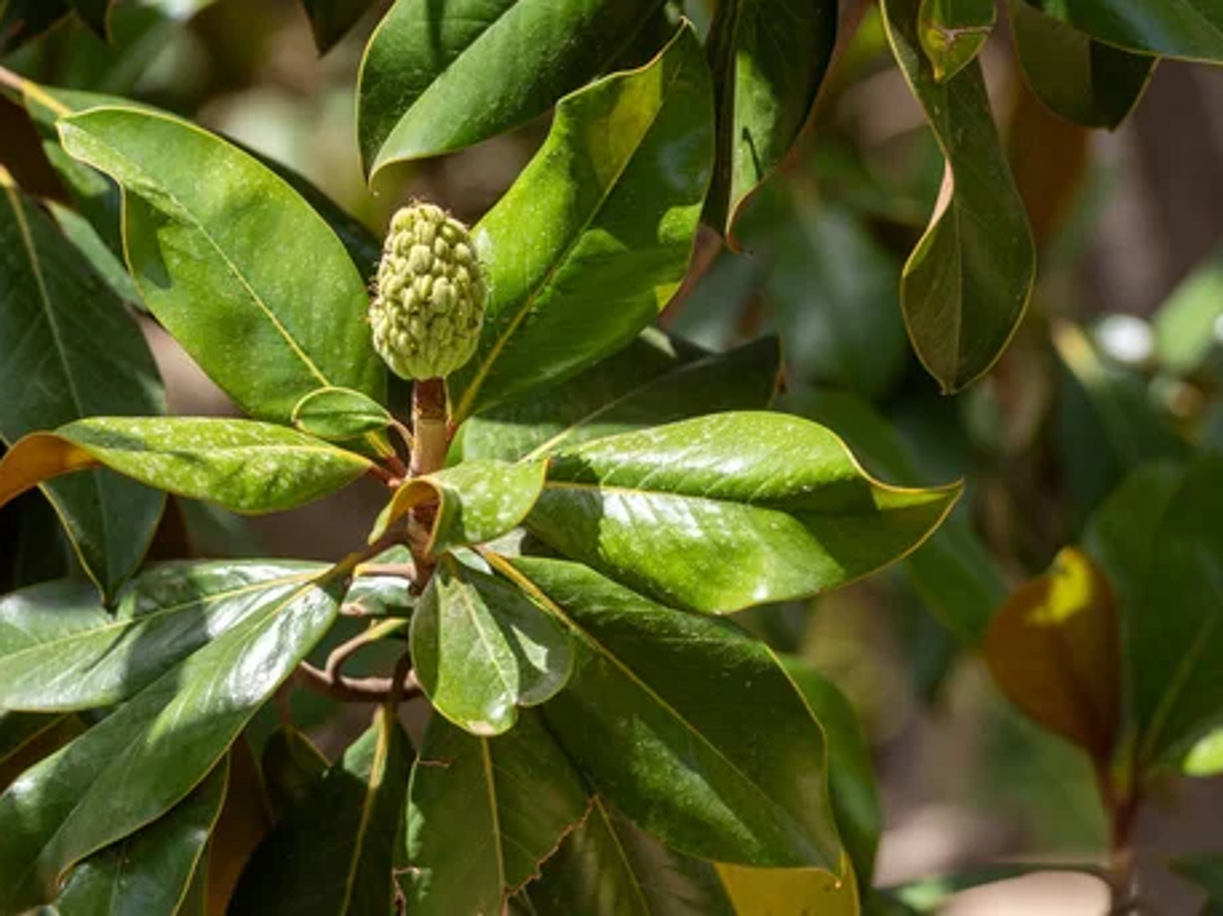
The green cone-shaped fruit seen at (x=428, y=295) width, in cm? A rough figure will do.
4cm
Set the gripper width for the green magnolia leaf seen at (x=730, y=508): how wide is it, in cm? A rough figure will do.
7cm
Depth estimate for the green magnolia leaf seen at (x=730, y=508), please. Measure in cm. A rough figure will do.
95cm
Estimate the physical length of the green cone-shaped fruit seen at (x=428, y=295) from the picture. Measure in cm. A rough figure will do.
6cm
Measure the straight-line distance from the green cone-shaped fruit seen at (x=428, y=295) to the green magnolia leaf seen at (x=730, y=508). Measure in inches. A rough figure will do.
5in
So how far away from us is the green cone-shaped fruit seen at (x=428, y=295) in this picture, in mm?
955mm
